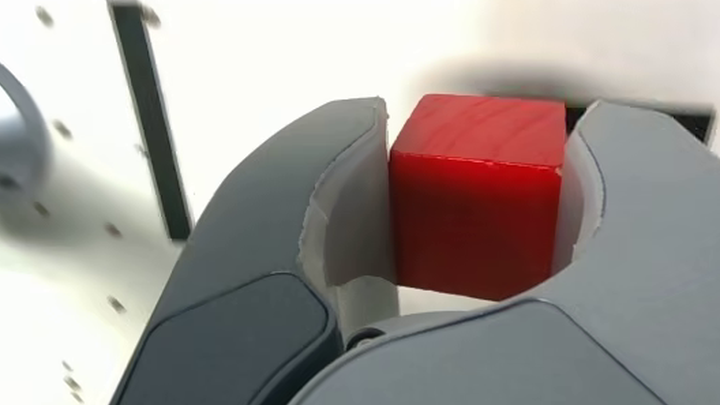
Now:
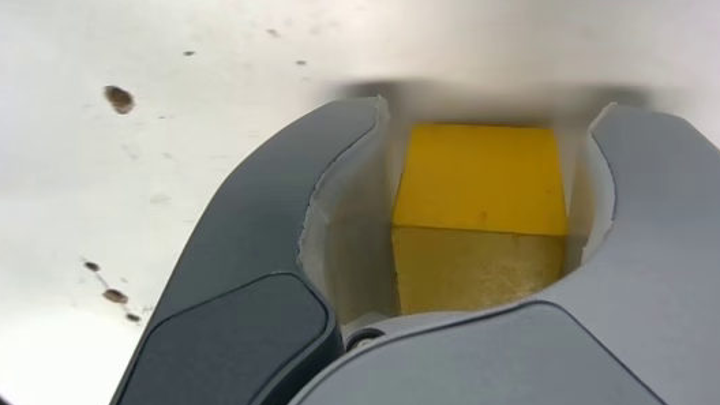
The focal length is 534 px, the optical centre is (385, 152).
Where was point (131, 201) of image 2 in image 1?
[104, 344]
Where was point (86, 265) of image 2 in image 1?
[62, 363]
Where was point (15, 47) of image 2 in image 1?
[78, 275]
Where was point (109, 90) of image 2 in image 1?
[114, 302]
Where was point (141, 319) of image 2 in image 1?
[82, 400]
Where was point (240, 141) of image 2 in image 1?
hidden
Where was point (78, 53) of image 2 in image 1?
[105, 286]
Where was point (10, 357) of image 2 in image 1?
out of view
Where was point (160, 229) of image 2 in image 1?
[113, 360]
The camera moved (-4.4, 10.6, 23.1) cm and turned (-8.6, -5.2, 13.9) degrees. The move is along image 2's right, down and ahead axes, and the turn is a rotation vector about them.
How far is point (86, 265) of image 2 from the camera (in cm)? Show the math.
In image 1: (62, 363)
Lens distortion: small
Corrected for the turn = (62, 363) rotated by (8.6, 5.2, -13.9) degrees = (184, 327)
Shift in x = 184 - 86 = 98 px
Pixels from centre = 184 - 385 = -201 px
Depth = (focal length · move right - pixels from centre · move ahead) / shift = (534 · (-4.4) - (-201) · 23.1) / 98 = (-2349.6 - (-4643.1)) / 98 = 2293.5 / 98 = 23.4 cm
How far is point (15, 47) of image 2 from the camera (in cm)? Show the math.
In image 1: (78, 275)
Lens distortion: small
Corrected for the turn = (78, 275) rotated by (8.6, 5.2, -13.9) degrees = (173, 249)
Shift in y = 249 - 47 = 202 px
Pixels from centre = 249 - 152 = 97 px
Depth = (focal length · move down - pixels from centre · move ahead) / shift = (534 · 10.6 - 97 · 23.1) / 202 = (5660.4 - 2240.7) / 202 = 3419.7 / 202 = 16.9 cm
